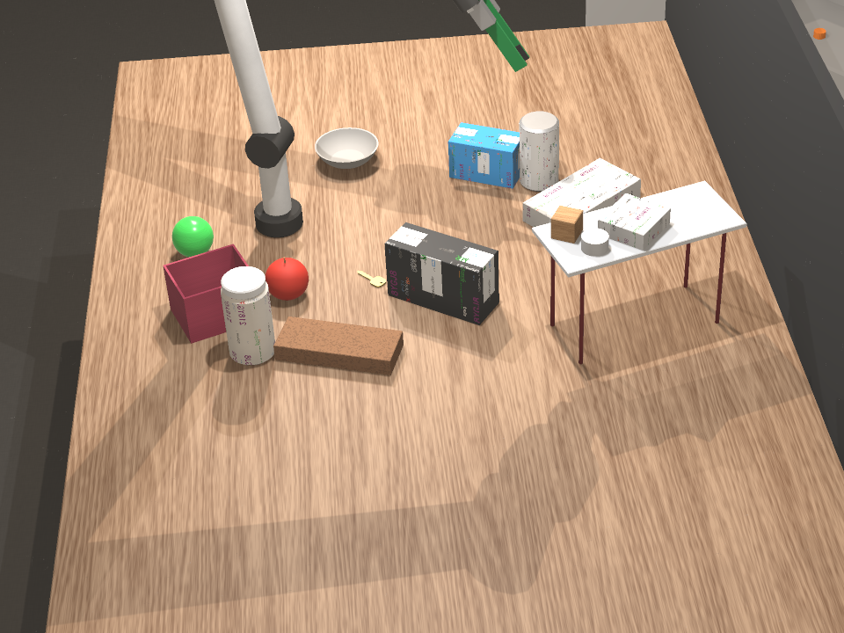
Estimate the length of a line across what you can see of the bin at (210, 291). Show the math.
Physical size ≈ 13.0 cm
Opposite edges: (199, 254), (223, 332)
Apparent size = √((223 - 199)² + (332 - 254)²) = 82 px
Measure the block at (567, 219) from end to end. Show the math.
Physical size ≈ 4.8 cm
Opposite edges: (563, 240), (570, 207)
Apparent size = √((570 - 563)² + (240 - 207)²) = 34 px
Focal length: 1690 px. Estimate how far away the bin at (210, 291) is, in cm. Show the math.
Depth = focal length × physical size / apparent size = 1690 × 13.0 / 82 = 267.9 cm
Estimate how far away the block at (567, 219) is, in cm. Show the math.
Depth = focal length × physical size / apparent size = 1690 × 4.8 / 34 = 238.6 cm
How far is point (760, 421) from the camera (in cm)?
236.8
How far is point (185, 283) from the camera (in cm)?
260.8
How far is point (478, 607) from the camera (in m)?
2.122
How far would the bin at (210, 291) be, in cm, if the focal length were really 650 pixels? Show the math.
Depth = focal length × physical size / apparent size = 650 × 13.0 / 82 = 103.0 cm
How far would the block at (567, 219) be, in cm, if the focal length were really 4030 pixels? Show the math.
Depth = focal length × physical size / apparent size = 4030 × 4.8 / 34 = 568.9 cm
